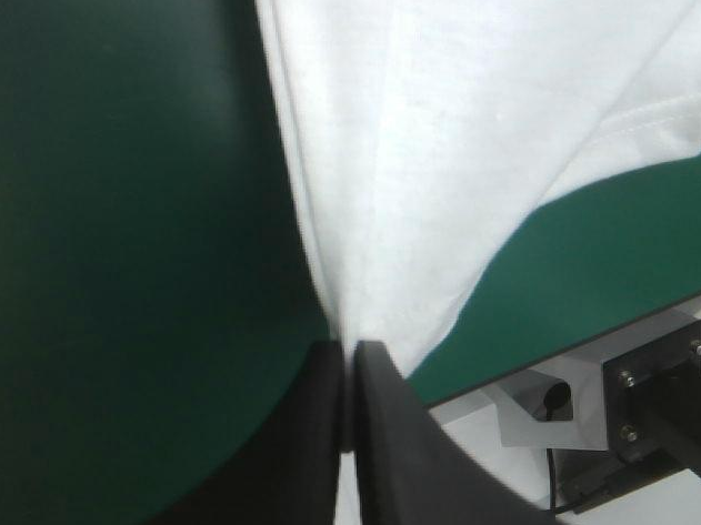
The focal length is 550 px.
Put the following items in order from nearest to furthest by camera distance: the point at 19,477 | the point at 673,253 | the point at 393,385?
the point at 393,385 < the point at 19,477 < the point at 673,253

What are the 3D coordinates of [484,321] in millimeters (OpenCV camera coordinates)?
(45, 20, 187)

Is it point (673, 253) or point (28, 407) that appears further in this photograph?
point (673, 253)

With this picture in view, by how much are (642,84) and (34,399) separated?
0.649ft

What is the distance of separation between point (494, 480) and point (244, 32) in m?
0.11

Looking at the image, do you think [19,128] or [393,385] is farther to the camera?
[19,128]

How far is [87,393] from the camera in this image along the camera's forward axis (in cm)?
15.2

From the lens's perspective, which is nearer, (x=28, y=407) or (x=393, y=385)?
(x=393, y=385)

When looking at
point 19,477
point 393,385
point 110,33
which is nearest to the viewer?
point 393,385

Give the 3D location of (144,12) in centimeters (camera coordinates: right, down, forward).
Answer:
(-4.7, -5.7, 12.3)

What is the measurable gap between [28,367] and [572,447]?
320mm

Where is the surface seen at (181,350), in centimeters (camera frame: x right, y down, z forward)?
(-4.7, 2.5, 15.6)

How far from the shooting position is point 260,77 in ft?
0.45

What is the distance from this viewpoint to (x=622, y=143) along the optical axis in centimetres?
17.8

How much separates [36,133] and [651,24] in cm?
16.8

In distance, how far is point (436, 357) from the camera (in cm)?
18.6

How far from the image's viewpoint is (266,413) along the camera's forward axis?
0.568 ft

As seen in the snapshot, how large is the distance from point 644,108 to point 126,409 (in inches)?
7.16

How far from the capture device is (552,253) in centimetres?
18.7

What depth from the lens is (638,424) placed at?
319mm

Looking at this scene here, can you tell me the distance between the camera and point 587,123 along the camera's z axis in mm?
167

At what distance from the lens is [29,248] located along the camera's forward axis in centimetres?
13.3

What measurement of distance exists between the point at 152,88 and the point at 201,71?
0.01 metres
